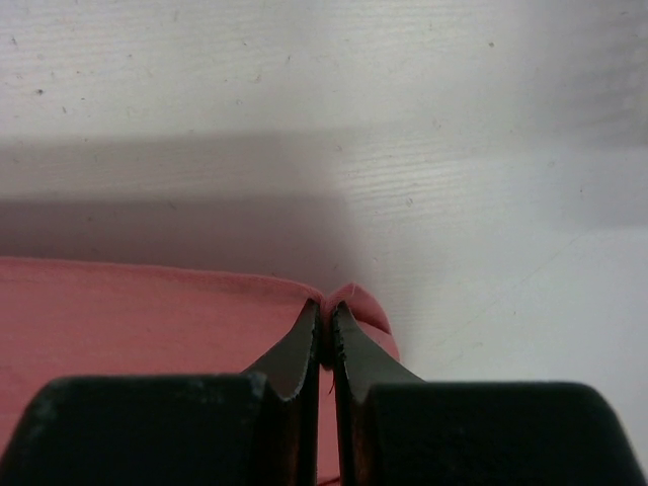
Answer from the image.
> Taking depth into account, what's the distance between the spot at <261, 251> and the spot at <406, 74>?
116 millimetres
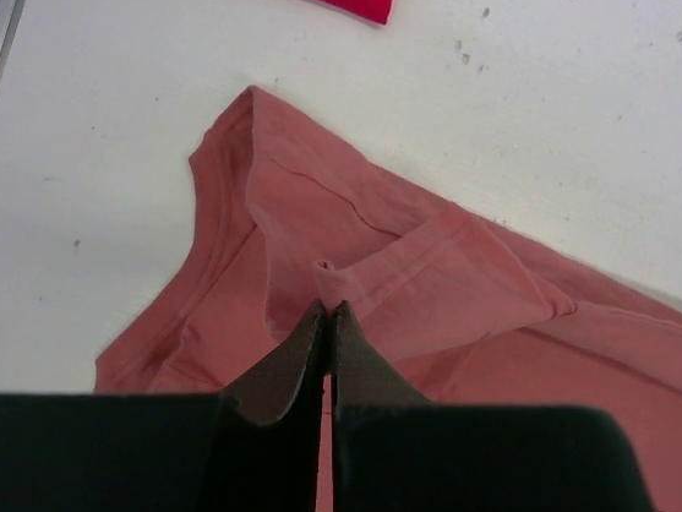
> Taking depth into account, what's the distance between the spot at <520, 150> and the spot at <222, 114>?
225 millimetres
